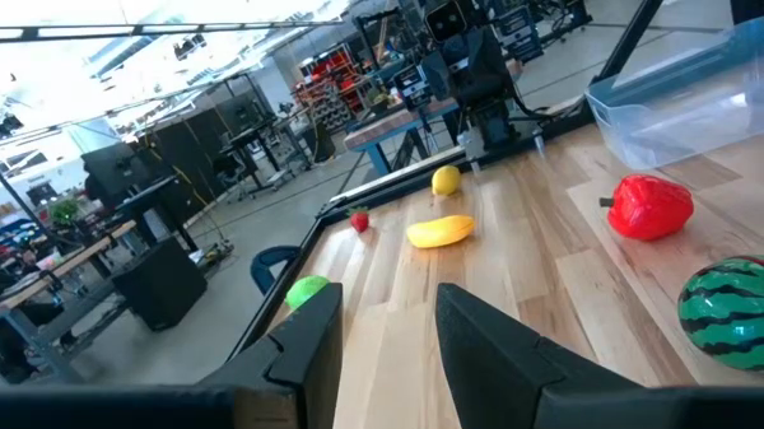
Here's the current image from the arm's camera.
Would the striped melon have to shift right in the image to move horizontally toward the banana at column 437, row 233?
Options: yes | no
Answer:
no
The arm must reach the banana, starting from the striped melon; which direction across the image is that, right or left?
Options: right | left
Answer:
left
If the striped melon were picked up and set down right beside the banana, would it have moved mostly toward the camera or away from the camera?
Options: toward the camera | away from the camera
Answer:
away from the camera
